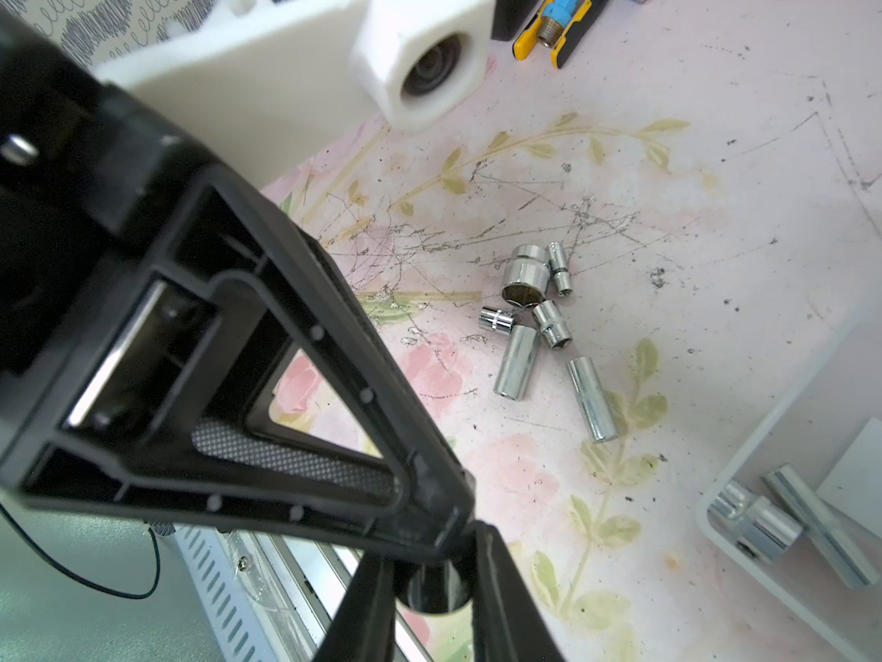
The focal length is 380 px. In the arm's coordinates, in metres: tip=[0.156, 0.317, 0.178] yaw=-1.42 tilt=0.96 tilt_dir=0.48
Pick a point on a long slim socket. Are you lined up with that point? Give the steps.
Long slim socket: at (581, 368)
Spot straight below the gripper: (432, 546)
Error right in the picture ≈ 0.034 m
Error up in the picture ≈ 0.086 m
Picture right, in the arm's axes = (cos(yaw), sin(yaw)) = (cos(-1.42), sin(-1.42)) = (0.150, -0.989)
Picture up, in the arm's axes = (-sin(yaw), cos(yaw)) = (0.989, 0.150)
Move = error right × picture right + error up × picture up = 0.034 × (0.150, -0.989) + 0.086 × (0.989, 0.150) = (0.090, -0.021) m
Goal = tip + move = (0.156, 0.317) + (0.090, -0.021) = (0.246, 0.296) m
Distance to move = √(0.090² + (-0.021)²) = 0.092 m
Lined up (within 0.02 m)? 0.092 ≥ 0.02, so no
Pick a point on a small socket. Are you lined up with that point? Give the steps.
Small socket: at (547, 315)
Spot straight below the gripper: (432, 546)
Error right in the picture ≈ 0.018 m
Error up in the picture ≈ 0.123 m
Picture right, in the arm's axes = (cos(yaw), sin(yaw)) = (cos(-1.42), sin(-1.42)) = (0.150, -0.989)
Picture up, in the arm's axes = (-sin(yaw), cos(yaw)) = (0.989, 0.150)
Move = error right × picture right + error up × picture up = 0.018 × (0.150, -0.989) + 0.123 × (0.989, 0.150) = (0.124, 0.001) m
Goal = tip + move = (0.156, 0.317) + (0.124, 0.001) = (0.280, 0.318) m
Distance to move = √(0.124² + 0.001²) = 0.124 m
Lined up (within 0.02 m)? 0.124 ≥ 0.02, so no
